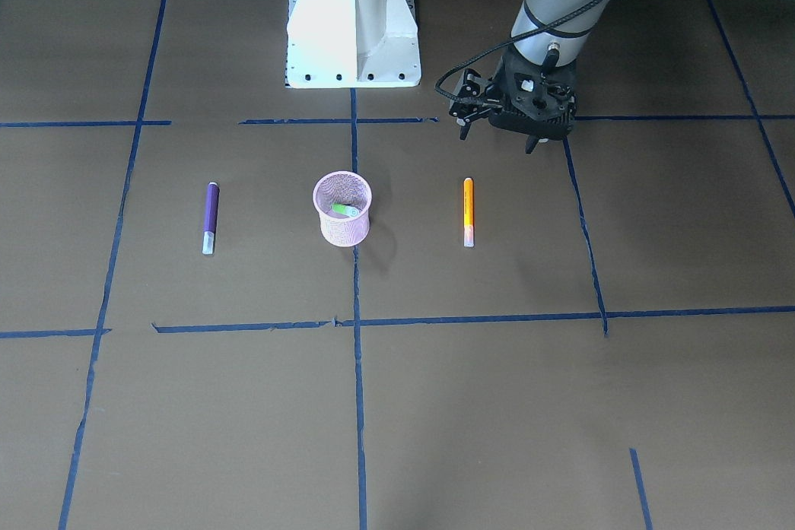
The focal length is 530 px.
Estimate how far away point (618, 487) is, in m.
0.74
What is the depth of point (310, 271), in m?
0.86
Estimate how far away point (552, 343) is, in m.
0.83
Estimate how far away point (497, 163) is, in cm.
97.0
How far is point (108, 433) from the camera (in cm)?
75.2
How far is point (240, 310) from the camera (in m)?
0.83
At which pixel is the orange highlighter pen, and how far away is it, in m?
(468, 186), 0.936 m
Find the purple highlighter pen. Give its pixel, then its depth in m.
(211, 213), 0.893 m
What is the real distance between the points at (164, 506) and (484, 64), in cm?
95.7
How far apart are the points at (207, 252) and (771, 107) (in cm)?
112.8
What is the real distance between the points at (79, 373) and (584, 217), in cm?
85.6
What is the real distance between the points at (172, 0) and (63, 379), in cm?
78.7
